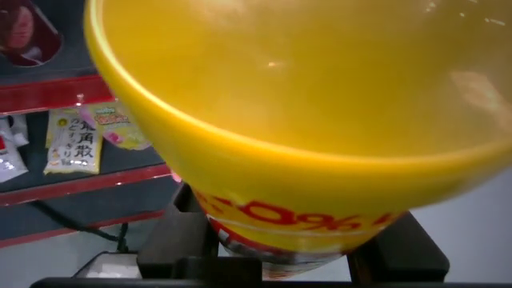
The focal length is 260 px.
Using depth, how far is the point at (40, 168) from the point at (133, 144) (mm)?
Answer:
248mm
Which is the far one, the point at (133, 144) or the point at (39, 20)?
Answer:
the point at (133, 144)
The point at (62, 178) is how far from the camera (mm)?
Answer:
687mm
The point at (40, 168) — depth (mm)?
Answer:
688mm
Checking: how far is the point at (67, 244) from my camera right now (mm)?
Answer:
1076mm
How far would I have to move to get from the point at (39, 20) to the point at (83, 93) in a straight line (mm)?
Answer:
88mm
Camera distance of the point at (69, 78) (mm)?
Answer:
320mm
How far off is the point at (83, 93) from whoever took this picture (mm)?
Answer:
336mm
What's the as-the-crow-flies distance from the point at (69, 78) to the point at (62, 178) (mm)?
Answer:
492mm
